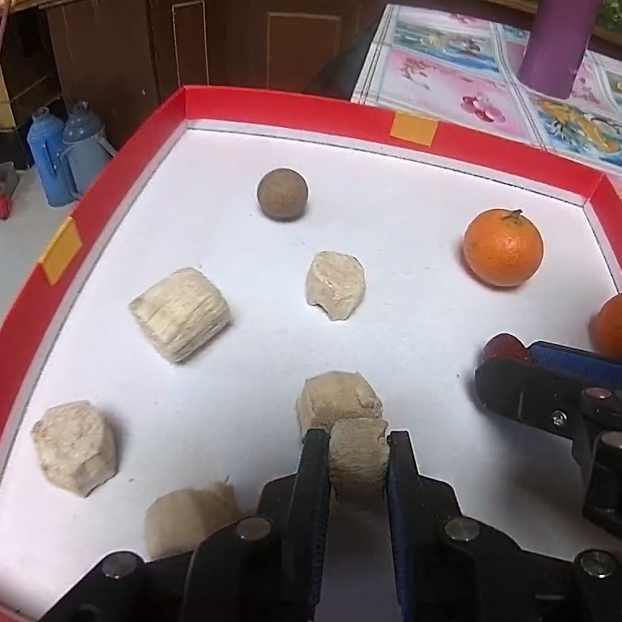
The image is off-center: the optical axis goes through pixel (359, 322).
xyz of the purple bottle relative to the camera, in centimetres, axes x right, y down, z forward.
[21.1, -32.0, 31.6]
